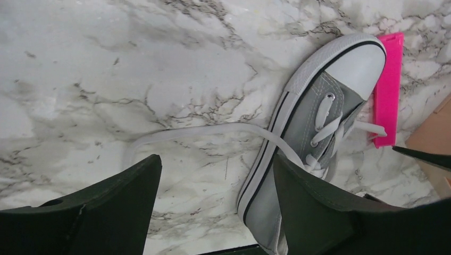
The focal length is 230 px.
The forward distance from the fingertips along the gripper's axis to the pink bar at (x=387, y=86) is 14.1 cm.
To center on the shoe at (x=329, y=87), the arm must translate right.
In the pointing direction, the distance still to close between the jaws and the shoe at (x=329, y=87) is 8.9 cm.
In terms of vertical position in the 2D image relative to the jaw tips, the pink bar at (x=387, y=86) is further up.
